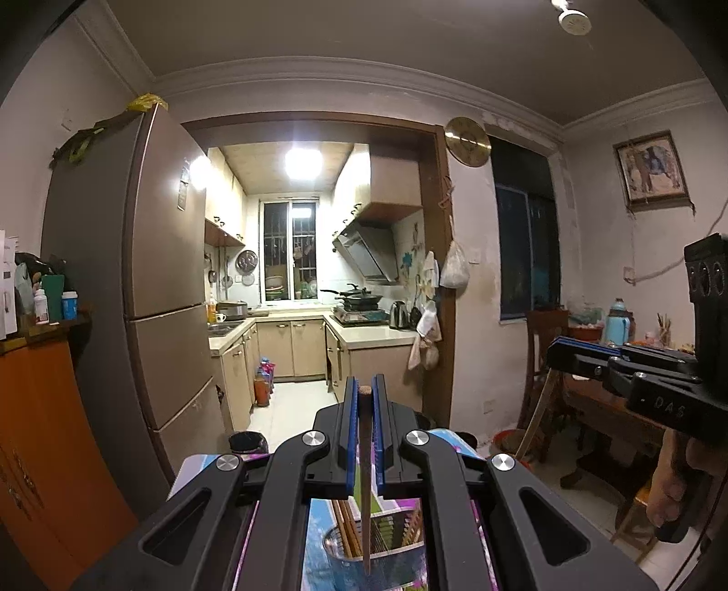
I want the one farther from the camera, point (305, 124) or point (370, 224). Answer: Point (370, 224).
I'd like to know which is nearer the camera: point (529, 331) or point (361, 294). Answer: Point (529, 331).
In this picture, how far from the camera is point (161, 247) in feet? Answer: 2.4 ft.
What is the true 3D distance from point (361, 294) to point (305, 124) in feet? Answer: 4.9 ft.
